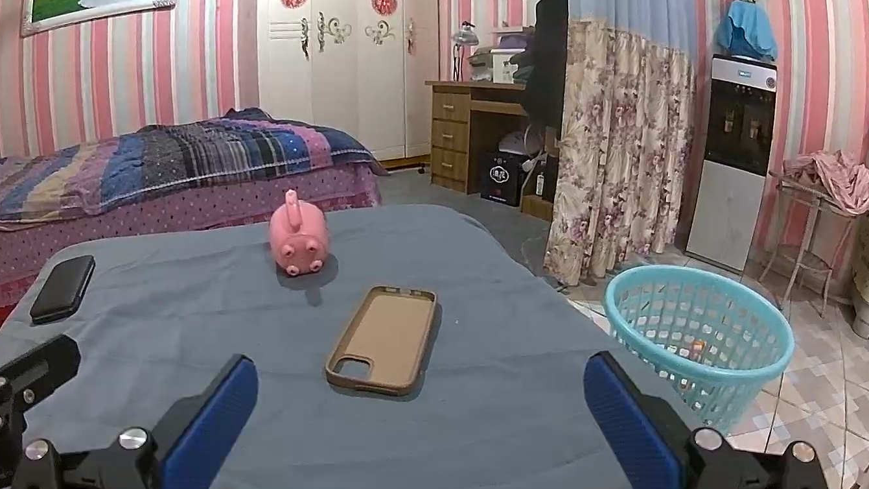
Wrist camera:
Side to side, the width of the pink pig toy @ (300, 241) is about 73 mm.
